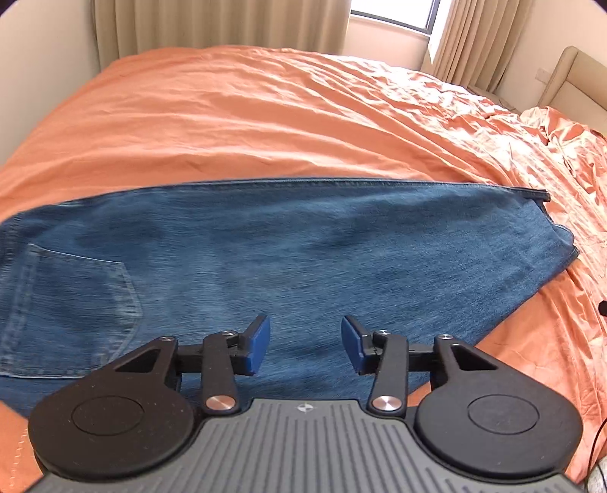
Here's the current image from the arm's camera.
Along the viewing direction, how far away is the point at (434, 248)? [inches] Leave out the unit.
12.5
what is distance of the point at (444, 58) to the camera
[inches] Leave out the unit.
52.1
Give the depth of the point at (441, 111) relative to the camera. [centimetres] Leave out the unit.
64.3
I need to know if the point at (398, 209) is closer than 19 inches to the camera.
Yes.
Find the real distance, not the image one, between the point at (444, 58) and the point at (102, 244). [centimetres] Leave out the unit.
196.4
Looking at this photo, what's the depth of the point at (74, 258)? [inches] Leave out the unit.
8.4
